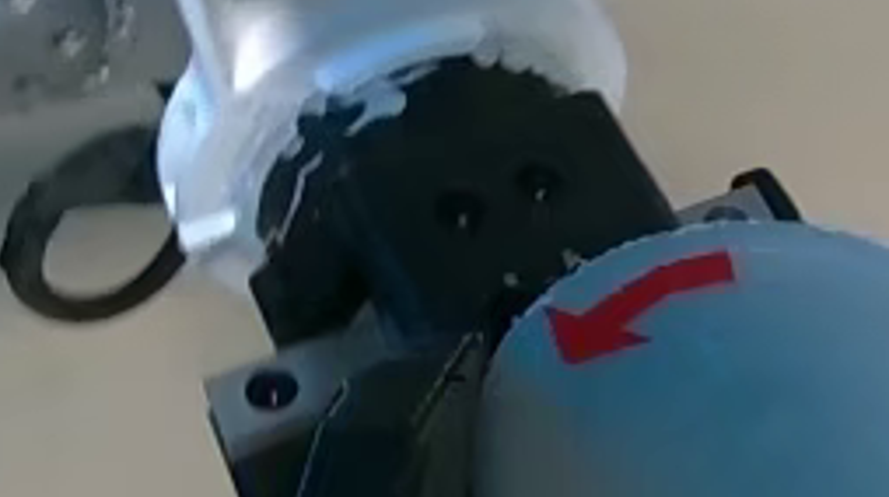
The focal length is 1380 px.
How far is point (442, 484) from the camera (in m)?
0.107
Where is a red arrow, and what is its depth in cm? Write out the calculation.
Pixel: (593, 330)
Edge pixels: (559, 340), (734, 270)
Span in the image = sqrt((734 - 559)^2 + (340 - 270)^2) = 188 px
Real span: about 1.8 cm
Depth = focal length * real span / span in the image = 1380 * 1.8 / 188 = 13.2 cm
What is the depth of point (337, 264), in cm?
17.3
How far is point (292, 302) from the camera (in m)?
0.176
